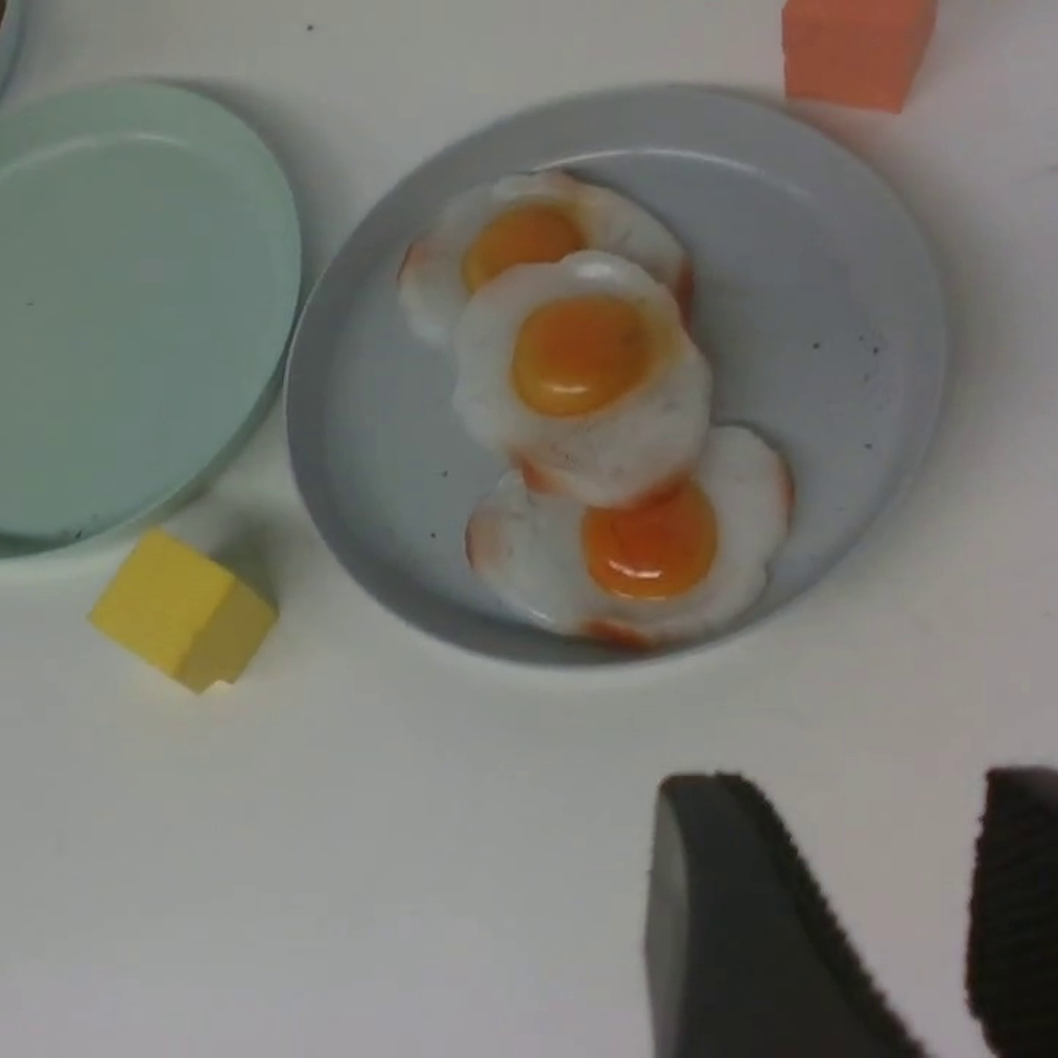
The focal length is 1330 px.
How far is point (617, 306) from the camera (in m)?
0.386
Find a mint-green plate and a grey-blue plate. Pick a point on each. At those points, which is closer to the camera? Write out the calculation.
Mint-green plate: pixel (65, 296), depth ≈ 48.1 cm
Grey-blue plate: pixel (823, 332), depth ≈ 38.2 cm
Comparison: 38.2 < 48.1
Closer to the camera: grey-blue plate
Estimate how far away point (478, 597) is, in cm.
38.7
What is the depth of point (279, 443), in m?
0.433
